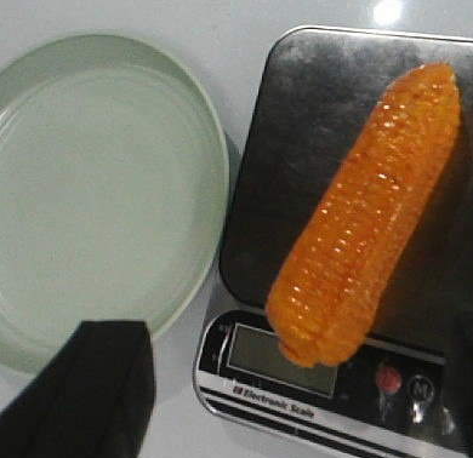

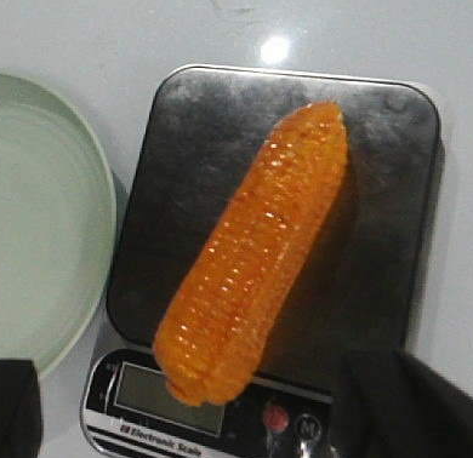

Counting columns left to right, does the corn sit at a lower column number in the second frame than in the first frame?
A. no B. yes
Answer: B
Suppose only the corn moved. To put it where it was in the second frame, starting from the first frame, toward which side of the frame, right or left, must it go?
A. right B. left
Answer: B
